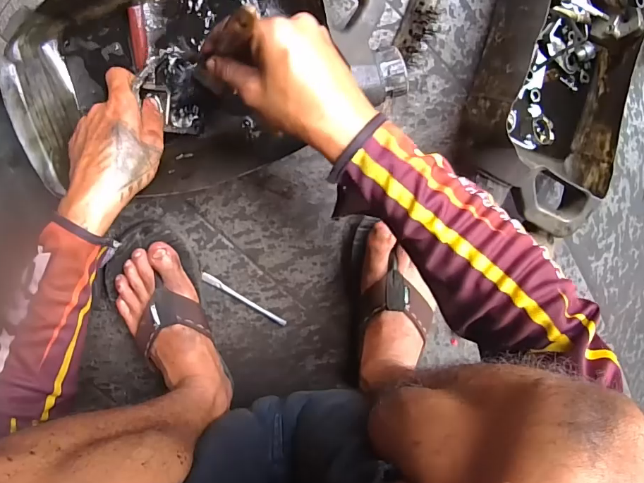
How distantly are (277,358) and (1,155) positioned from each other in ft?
1.349

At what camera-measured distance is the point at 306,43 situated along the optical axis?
0.262 metres

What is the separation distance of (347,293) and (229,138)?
21.4 cm

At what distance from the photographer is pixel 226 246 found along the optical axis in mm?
463

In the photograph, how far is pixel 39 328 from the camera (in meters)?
0.273

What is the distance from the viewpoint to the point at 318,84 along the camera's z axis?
264 millimetres

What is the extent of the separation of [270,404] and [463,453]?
29.9 cm

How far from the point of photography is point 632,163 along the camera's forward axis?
485mm

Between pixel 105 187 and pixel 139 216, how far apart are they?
152 millimetres

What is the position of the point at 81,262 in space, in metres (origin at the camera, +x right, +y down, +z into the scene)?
(-0.175, 0.017, 0.285)

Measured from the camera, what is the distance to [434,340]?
0.546 m

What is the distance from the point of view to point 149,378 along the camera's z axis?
51.7 cm

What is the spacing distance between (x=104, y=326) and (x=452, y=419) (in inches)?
17.34

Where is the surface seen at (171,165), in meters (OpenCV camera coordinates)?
(-0.139, -0.071, 0.386)

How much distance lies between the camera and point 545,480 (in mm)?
106

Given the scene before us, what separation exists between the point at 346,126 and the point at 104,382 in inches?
18.64

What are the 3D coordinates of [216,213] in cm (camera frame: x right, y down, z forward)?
(-11.1, -2.9, 44.9)

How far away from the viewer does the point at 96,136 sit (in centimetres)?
29.5
